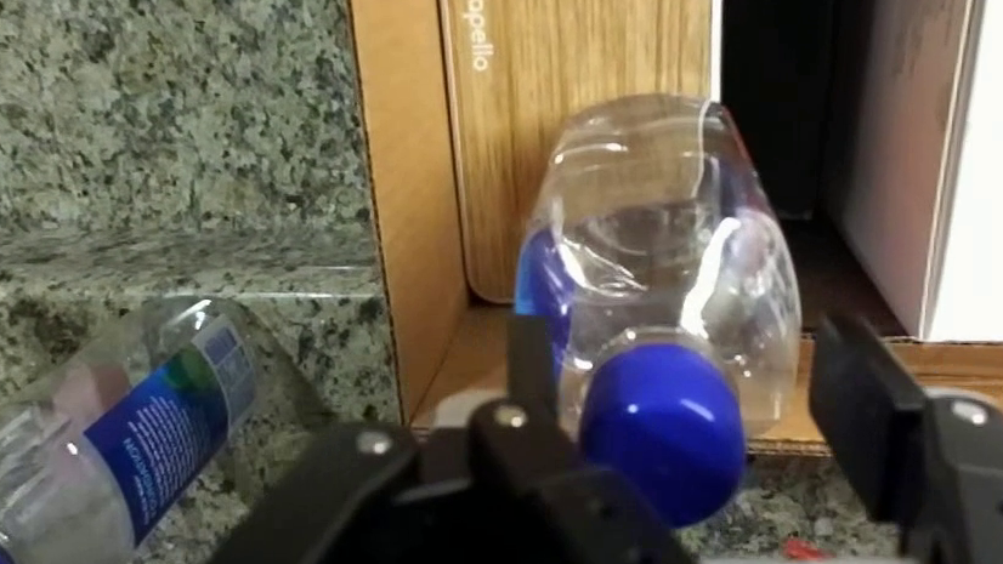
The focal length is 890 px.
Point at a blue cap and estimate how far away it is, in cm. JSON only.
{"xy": [663, 429], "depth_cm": 15.6}
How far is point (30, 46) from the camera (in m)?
0.506
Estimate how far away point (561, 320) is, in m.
0.192
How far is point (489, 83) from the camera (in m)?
0.316
